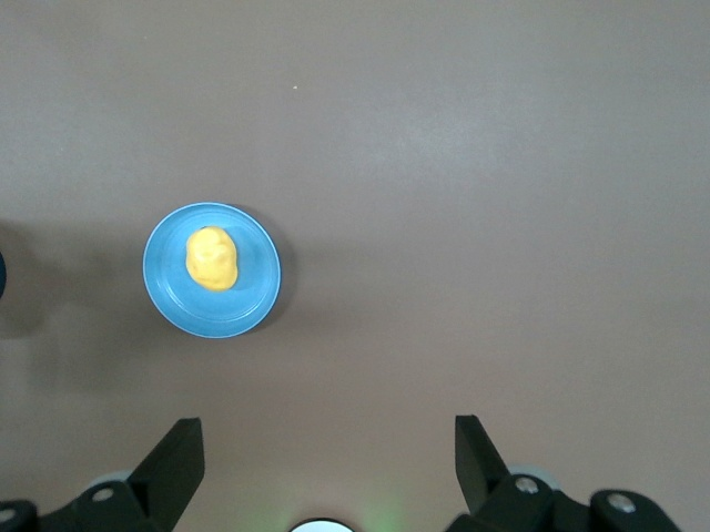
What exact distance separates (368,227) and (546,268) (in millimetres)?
264

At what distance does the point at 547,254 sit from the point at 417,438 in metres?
0.342

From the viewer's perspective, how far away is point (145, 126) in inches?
23.37

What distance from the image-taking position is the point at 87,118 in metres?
0.593

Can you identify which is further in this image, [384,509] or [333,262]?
[384,509]

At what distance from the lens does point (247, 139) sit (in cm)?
59.4

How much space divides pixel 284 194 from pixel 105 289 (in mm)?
306

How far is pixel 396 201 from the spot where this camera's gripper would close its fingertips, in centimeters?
47.3

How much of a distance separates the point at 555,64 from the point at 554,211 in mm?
195

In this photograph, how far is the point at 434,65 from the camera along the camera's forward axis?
57.3cm

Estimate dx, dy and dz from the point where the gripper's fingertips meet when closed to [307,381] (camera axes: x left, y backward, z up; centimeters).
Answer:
(6.5, -49.2, -11.5)

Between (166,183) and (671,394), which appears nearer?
(166,183)

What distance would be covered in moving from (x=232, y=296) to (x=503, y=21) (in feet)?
1.733

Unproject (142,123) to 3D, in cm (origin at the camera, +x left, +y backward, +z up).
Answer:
(30.0, -59.3, 20.1)

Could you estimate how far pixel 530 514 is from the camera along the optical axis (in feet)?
0.306

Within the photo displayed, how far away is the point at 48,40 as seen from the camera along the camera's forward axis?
57.5 centimetres

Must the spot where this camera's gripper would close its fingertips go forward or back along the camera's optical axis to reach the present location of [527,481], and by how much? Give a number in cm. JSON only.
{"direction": "back", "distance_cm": 6.0}

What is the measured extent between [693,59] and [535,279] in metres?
0.354

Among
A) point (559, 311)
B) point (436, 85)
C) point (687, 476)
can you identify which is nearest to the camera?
point (436, 85)

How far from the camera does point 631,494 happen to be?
96 mm

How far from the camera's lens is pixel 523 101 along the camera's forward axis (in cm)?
57.9

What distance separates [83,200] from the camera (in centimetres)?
61.3

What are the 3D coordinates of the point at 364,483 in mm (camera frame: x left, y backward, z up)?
(-11, -683, -346)

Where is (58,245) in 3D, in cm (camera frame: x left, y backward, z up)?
(44.1, -62.6, 3.3)

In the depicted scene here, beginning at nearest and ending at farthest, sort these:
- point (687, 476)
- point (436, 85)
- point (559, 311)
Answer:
point (436, 85) < point (559, 311) < point (687, 476)

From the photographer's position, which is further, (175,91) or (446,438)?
(446,438)

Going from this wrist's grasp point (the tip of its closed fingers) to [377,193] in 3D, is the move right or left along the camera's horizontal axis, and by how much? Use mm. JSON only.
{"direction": "right", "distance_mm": 39}
